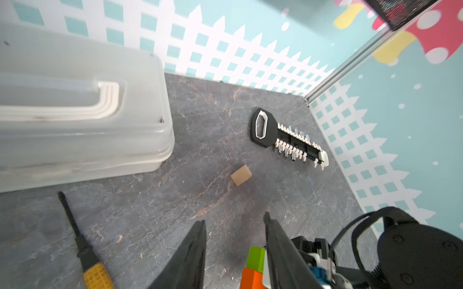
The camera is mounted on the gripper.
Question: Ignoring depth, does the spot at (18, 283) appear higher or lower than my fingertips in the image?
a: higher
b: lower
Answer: b

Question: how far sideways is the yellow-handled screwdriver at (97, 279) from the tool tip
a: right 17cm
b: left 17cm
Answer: b

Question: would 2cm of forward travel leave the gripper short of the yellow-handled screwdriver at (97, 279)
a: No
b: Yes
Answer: b

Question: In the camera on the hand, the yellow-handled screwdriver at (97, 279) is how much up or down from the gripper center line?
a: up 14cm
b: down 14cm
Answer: b

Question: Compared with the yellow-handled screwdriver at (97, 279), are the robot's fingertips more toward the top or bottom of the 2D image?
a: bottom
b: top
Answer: b

